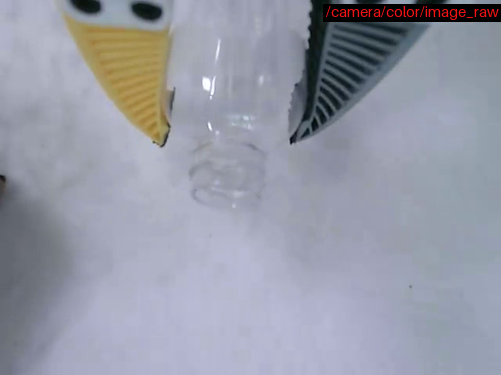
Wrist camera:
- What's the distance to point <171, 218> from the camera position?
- 15.9 cm.
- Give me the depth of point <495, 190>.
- 16.2 cm.
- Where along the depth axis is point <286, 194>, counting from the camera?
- 16.0 cm.
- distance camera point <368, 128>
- 16.3 cm.
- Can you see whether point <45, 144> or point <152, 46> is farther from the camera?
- Point <45, 144>.
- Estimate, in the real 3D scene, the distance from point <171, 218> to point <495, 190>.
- 14.8 cm.
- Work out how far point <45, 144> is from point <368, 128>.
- 14.7 cm.
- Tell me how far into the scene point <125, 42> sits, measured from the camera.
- 8.8 cm.
